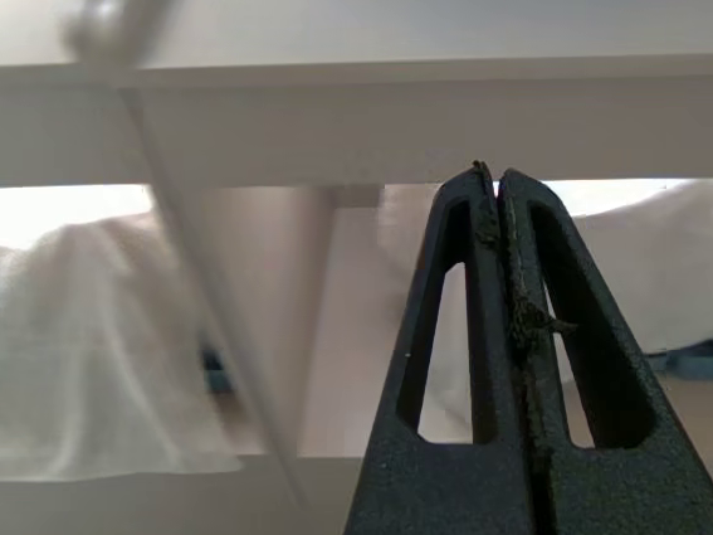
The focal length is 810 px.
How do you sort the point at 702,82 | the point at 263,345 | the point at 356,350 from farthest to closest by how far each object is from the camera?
the point at 356,350 → the point at 263,345 → the point at 702,82

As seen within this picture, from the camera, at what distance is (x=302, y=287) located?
0.857m

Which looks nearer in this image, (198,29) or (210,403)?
(198,29)

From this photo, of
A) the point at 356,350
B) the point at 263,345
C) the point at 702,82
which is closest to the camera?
the point at 702,82

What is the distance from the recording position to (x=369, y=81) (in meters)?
0.448

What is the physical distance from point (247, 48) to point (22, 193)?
1.473 feet

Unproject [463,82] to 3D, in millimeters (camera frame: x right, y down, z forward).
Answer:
(58, -100, 441)

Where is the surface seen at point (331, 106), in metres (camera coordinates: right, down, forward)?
(-0.013, -0.091, 0.465)

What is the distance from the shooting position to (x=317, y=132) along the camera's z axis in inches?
18.99

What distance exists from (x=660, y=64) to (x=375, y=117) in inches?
6.24

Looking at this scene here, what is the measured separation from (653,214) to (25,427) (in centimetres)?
66.2

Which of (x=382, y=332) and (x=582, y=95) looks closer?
(x=582, y=95)

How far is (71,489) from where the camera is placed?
36.83 inches

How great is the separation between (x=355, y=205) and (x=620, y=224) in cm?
40.5

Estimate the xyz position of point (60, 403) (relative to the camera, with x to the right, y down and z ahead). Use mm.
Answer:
(-297, 137, 865)

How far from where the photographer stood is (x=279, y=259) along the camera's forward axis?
0.766 metres

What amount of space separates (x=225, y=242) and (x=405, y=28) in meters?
0.239

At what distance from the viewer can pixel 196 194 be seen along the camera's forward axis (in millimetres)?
556

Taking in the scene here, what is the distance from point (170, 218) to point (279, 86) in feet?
0.507

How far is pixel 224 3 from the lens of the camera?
488 millimetres

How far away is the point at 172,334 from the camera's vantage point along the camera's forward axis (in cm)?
83.4

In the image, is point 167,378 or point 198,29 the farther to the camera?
point 167,378

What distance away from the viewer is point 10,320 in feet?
2.736
